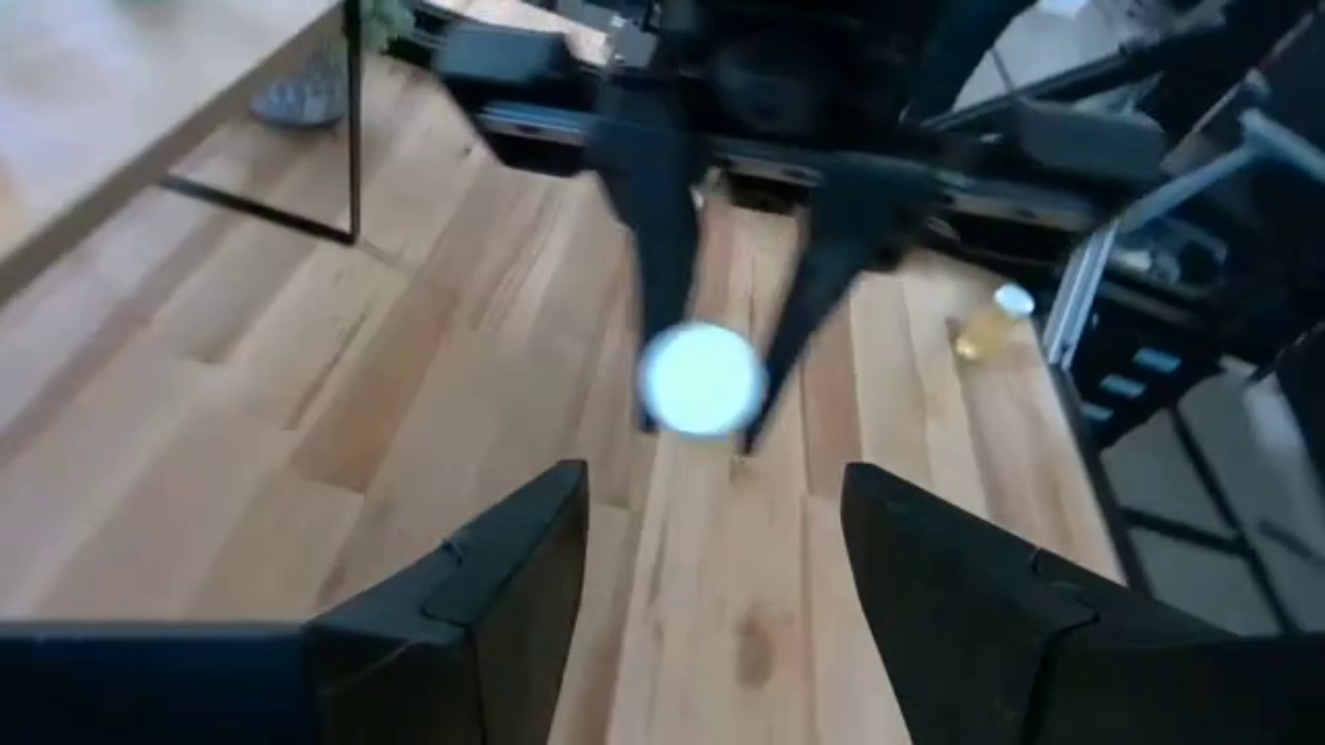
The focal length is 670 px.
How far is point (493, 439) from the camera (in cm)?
34.9
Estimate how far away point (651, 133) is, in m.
0.176
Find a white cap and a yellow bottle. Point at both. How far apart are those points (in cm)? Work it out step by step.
White cap: pixel (700, 369), depth ≈ 15.8 cm
Yellow bottle: pixel (982, 340), depth ≈ 51.4 cm
Difference across the image ≈ 23.6 cm
Depth difference = 51.4 − 15.8 = 35.6 cm
Distance = √(difference across the image² + depth difference²) = √(23.6² + 35.6²) = 42.7 cm
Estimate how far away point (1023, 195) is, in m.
0.181
